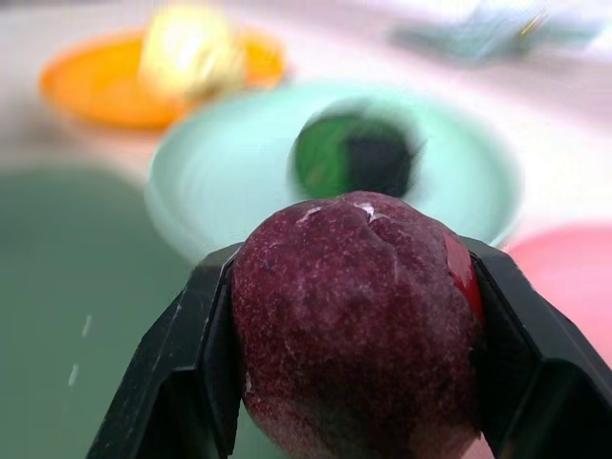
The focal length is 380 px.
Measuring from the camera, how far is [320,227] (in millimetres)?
68

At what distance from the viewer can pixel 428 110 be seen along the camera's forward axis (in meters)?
0.243

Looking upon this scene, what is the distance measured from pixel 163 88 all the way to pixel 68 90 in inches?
4.62

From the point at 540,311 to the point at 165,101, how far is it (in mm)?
249

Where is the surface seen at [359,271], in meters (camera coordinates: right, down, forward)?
(0.009, 0.007, 0.061)

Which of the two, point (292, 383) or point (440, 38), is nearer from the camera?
point (292, 383)

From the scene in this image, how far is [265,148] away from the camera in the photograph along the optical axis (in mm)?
239

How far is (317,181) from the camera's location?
0.548 feet

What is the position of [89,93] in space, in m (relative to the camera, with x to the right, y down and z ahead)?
(-0.173, -0.111, 0.304)

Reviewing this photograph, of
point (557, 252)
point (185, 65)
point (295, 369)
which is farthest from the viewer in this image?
point (185, 65)

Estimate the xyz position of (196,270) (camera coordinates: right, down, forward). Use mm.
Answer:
(-21, 8, 77)

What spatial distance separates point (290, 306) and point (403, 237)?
0.92 inches

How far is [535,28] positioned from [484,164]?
25.9 cm

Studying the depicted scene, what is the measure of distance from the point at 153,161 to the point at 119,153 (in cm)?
6.4

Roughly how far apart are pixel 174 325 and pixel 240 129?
203mm

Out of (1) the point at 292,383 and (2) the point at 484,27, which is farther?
(2) the point at 484,27

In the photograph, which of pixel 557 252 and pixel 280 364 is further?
pixel 557 252

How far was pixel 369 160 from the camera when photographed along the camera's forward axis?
15.9 centimetres

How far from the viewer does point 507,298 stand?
0.064 m

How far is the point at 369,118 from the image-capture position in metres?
0.163

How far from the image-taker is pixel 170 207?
0.581ft

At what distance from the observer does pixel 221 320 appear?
0.066m

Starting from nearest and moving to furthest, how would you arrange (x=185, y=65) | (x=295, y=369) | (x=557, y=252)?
(x=295, y=369), (x=557, y=252), (x=185, y=65)
